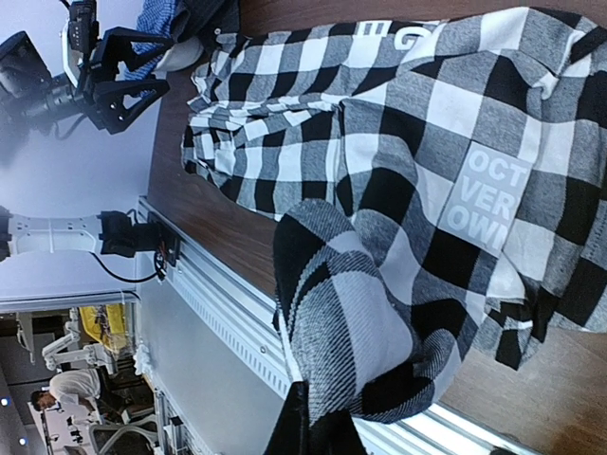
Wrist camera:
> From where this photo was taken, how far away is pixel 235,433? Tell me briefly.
Close to 48.4 centimetres.
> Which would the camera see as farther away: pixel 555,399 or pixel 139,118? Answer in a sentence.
Pixel 139,118 is further.
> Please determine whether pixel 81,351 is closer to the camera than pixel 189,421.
no
